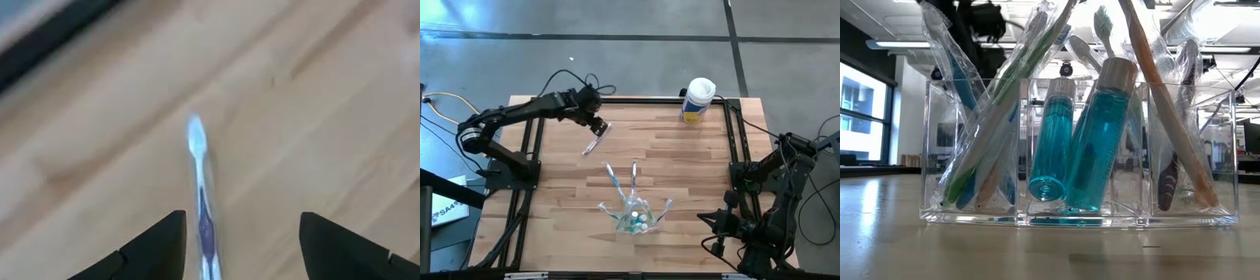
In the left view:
[INFO] the brush at (x=202, y=202) sideways distance from gripper: left by 0.022 m
[INFO] fingertips to the brush at (x=202, y=202) along approach axis: 0.133 m
